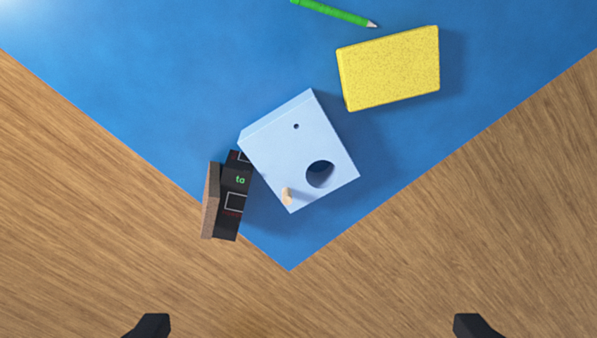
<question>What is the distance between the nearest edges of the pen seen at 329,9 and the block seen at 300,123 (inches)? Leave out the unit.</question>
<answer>3</answer>
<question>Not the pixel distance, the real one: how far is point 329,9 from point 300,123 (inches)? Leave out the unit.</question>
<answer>5</answer>
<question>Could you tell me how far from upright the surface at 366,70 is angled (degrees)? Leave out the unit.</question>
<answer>90</answer>
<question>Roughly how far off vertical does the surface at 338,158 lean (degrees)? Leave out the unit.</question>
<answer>90</answer>
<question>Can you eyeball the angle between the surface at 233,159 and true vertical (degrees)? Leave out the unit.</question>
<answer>0</answer>
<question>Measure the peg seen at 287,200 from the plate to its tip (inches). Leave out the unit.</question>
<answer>1</answer>
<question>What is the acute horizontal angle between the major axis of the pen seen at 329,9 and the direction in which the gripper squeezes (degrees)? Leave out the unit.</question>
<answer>16</answer>
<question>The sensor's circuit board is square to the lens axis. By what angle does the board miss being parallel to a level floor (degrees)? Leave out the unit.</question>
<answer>26</answer>
